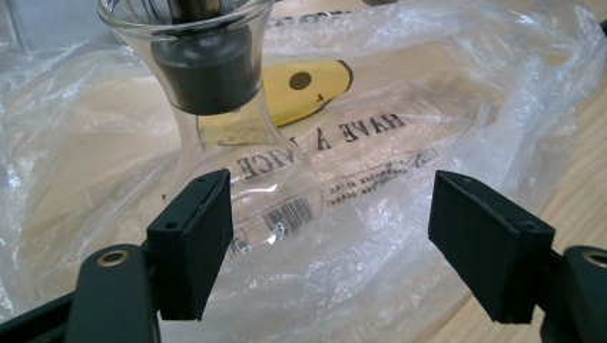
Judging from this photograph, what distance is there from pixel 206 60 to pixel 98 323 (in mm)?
75

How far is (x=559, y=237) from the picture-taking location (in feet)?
0.638

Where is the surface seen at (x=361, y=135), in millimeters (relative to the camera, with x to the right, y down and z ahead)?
(48, -29, 251)

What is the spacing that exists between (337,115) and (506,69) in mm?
129

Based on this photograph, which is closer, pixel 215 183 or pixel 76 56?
pixel 215 183

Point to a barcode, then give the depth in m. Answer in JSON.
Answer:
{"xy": [289, 213], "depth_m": 0.206}

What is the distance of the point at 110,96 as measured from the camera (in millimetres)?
193

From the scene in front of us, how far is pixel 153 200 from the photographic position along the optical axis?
0.213 m

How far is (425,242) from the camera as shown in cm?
13.3

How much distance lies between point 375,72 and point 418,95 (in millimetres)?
45

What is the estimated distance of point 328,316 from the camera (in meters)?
0.116

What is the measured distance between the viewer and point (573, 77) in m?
0.176

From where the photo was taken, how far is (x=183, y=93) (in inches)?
4.13

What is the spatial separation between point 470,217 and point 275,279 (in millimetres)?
70

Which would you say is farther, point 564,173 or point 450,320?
point 564,173

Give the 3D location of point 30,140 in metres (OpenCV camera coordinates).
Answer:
(-0.141, -0.016, 0.160)

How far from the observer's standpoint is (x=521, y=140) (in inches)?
6.35

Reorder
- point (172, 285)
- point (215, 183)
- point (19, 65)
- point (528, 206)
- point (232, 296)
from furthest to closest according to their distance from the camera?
point (528, 206) > point (19, 65) > point (232, 296) > point (215, 183) > point (172, 285)

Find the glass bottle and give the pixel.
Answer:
[236, 143]
